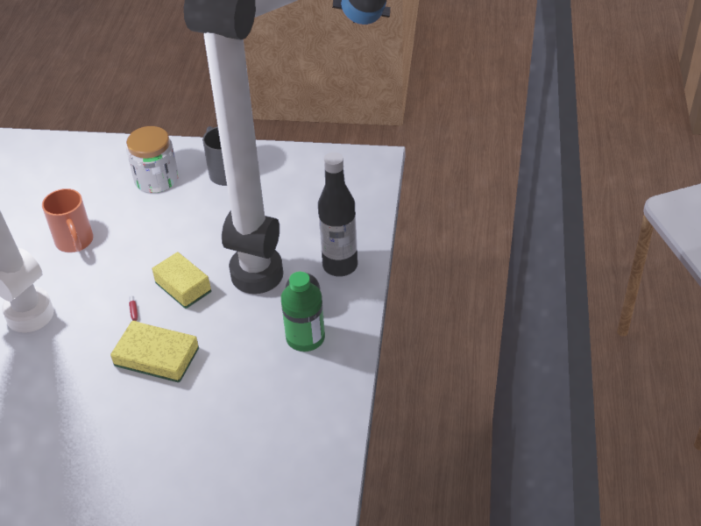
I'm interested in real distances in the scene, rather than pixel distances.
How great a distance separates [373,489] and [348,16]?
3.731ft

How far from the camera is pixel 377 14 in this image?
1813 mm

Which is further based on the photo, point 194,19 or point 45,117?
point 45,117

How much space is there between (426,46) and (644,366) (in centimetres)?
155.3

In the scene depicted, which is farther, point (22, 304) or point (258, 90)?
point (258, 90)

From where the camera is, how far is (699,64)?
3226 mm

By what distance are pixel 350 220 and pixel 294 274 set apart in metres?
0.155

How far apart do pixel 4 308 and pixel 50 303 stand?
0.231 ft

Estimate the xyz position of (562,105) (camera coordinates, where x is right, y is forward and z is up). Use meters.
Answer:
(0.240, 1.155, 0.178)

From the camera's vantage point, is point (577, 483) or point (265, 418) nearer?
point (577, 483)

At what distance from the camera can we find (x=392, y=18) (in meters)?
3.071

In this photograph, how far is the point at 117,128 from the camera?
340.8cm

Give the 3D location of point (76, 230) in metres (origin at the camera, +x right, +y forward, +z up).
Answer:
(-0.466, 1.739, 0.056)

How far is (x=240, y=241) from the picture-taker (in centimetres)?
161.4

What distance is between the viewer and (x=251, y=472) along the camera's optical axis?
1.446 meters

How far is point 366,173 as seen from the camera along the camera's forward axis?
1886mm

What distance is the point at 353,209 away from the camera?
5.312ft
